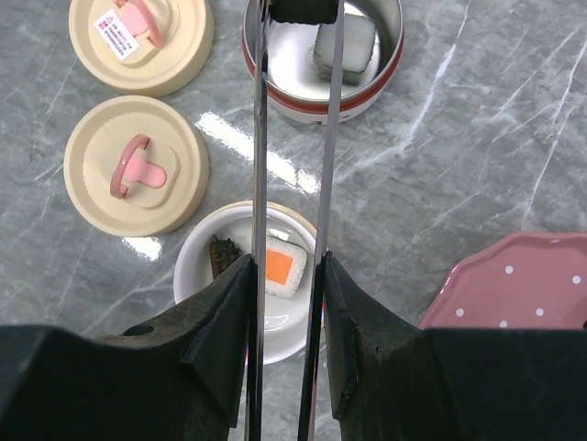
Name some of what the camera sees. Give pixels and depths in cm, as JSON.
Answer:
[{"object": "bowl", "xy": [197, 266], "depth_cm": 26.5}, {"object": "tin", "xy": [385, 78], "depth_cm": 25.1}]

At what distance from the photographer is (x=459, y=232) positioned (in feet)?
0.965

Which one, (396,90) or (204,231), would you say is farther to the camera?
(396,90)

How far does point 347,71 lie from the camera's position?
0.885ft

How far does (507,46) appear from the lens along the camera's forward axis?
0.292 m

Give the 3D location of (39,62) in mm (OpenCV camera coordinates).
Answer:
(-230, -137, 315)

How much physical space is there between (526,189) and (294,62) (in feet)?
0.711

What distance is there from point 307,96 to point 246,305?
23.1 centimetres

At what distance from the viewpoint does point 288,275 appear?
265mm

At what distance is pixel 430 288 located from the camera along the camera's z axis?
0.968 ft

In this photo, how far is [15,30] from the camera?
31.6 centimetres

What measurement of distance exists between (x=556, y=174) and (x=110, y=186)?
351 mm

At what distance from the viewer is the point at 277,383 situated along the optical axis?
30.2cm

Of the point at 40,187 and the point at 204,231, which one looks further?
the point at 40,187

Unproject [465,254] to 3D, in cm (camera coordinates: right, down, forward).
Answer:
(13.5, 2.9, 29.4)

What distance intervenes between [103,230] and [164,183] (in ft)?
0.208

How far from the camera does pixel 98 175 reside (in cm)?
29.7
